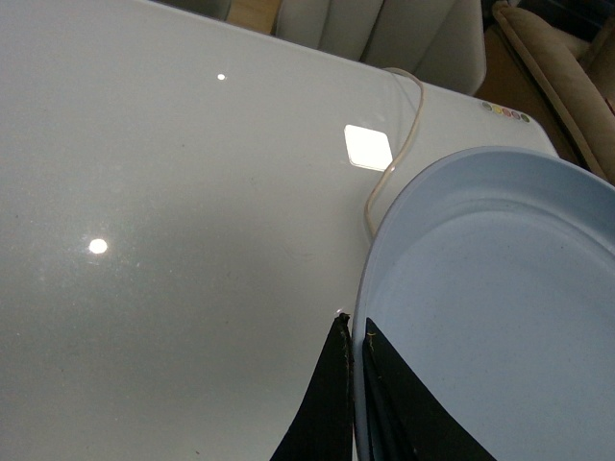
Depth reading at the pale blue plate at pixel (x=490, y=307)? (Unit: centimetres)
About 13.8 centimeters
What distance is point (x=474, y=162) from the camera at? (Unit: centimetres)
About 13.9 centimeters
